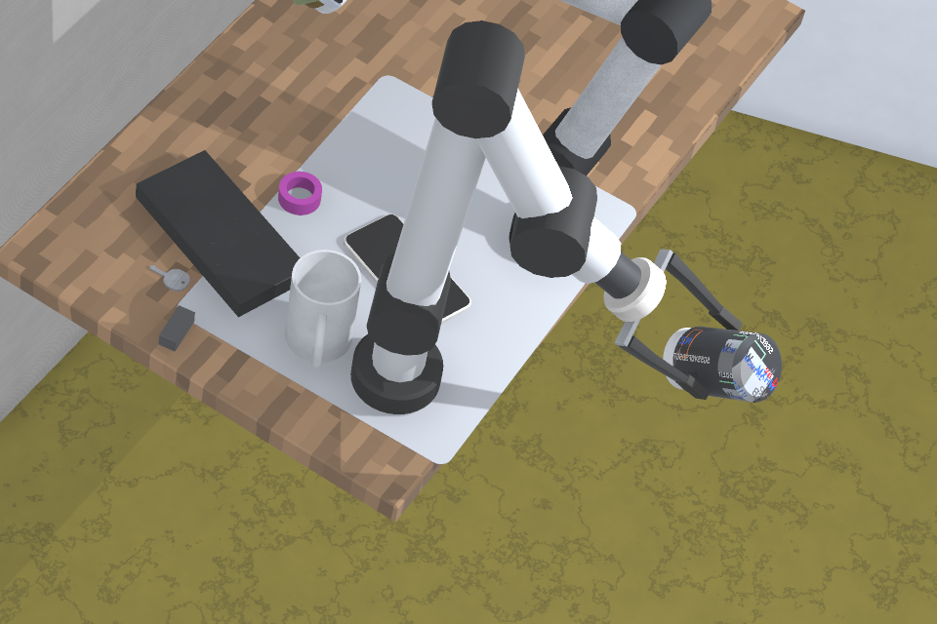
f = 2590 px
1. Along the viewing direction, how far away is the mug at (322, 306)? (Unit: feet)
9.0
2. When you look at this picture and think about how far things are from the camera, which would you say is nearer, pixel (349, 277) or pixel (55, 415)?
pixel (349, 277)
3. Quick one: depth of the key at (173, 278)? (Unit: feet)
9.4
